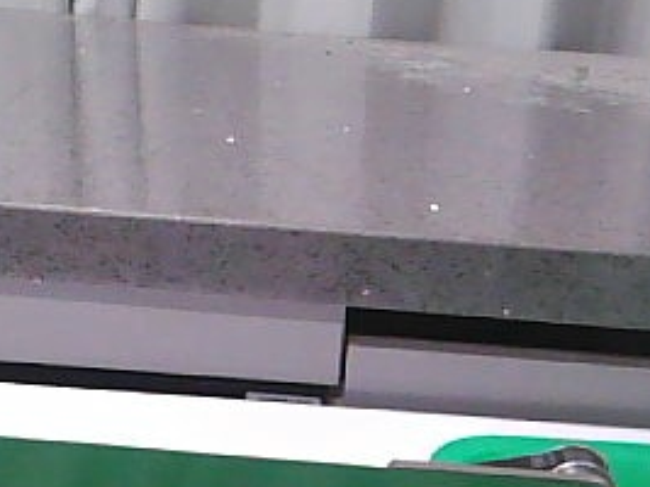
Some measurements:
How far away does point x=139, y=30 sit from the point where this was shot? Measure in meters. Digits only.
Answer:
1.087
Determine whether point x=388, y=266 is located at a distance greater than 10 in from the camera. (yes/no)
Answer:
Yes.
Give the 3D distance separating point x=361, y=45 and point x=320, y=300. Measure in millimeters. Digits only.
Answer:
570
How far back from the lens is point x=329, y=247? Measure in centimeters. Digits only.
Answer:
58.2
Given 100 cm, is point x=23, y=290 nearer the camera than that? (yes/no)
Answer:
Yes.
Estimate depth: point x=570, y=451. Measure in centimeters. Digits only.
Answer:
43.1
